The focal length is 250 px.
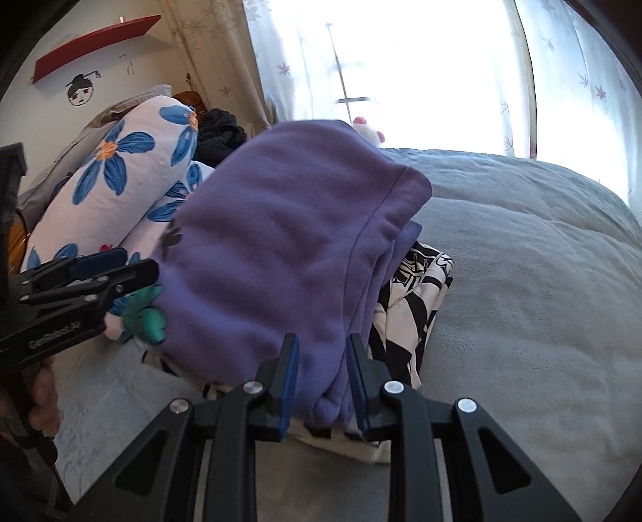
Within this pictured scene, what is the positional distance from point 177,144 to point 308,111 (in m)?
0.682

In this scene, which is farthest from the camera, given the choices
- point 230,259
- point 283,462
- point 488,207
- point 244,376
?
point 488,207

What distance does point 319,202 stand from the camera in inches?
7.62

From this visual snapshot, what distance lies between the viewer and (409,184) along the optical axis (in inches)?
8.36

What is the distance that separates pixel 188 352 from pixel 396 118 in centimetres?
105.3

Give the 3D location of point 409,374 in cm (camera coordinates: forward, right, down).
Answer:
(17.4, 6.8, 7.6)

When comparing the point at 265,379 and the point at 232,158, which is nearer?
the point at 265,379

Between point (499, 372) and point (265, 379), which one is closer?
point (265, 379)

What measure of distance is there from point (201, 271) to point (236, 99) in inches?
44.60

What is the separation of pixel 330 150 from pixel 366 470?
0.342 meters

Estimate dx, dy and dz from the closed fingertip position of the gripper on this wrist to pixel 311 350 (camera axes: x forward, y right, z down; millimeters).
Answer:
(22, -7, 10)

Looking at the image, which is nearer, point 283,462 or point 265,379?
point 265,379

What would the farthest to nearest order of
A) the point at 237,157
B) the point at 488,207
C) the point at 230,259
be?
the point at 488,207 > the point at 237,157 > the point at 230,259

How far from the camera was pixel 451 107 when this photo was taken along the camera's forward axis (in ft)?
2.201

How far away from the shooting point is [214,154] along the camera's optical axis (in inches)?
28.02

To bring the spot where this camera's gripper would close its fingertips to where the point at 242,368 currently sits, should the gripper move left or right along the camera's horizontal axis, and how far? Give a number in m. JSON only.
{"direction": "left", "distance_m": 0.049}

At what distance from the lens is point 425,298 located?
8.19 inches

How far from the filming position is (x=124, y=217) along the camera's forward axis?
1.329 feet

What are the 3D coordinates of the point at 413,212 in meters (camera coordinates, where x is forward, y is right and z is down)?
(0.211, 0.084, -0.060)

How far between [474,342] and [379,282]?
20.6cm

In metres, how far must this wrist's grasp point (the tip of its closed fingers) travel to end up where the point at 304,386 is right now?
0.031

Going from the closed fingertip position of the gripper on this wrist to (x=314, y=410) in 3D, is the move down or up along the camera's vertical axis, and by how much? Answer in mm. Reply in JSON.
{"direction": "down", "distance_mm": 43}

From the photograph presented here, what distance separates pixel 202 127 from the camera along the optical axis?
0.716 m

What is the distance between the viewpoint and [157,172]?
0.446 metres

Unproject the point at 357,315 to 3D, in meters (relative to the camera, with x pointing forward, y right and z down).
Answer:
(0.172, 0.025, 0.028)

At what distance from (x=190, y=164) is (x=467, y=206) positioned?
0.776m

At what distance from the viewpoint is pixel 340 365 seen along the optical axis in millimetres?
151
